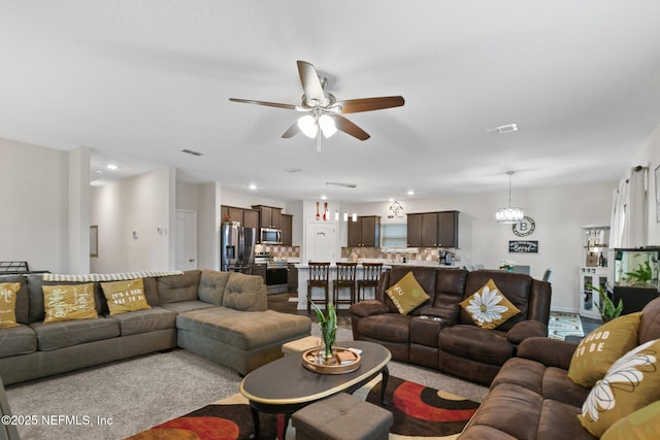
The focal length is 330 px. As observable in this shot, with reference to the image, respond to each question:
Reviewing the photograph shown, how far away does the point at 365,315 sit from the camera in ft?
13.1

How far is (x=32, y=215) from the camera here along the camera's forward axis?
4863mm

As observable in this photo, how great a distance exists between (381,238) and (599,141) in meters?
6.42

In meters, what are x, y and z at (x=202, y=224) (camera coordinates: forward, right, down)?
(7.80, -3.01, 0.10)

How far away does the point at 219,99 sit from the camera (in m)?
3.14

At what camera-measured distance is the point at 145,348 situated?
3.76 metres

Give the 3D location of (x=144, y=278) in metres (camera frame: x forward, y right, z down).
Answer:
(4.35, -2.44, 0.77)

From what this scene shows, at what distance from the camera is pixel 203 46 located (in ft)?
7.54

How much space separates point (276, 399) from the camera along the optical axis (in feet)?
6.40

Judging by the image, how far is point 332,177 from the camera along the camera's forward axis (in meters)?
6.72

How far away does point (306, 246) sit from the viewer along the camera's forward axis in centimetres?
1003

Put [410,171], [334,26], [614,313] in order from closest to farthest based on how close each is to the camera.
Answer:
[334,26]
[614,313]
[410,171]

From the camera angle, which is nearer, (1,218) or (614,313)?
(614,313)

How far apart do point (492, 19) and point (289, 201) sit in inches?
346

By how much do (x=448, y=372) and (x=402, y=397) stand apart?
772 mm

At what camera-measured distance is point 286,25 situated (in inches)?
81.5

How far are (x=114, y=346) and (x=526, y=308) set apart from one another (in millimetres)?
4399

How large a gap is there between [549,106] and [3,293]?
5.60m

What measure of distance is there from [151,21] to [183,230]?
6.24m

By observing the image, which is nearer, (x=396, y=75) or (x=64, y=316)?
(x=396, y=75)

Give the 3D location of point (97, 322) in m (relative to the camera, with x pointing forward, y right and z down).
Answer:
(3.49, -2.46, 1.08)

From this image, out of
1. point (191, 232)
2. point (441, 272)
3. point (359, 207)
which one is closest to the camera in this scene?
point (441, 272)

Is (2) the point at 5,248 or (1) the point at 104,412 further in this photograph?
(2) the point at 5,248
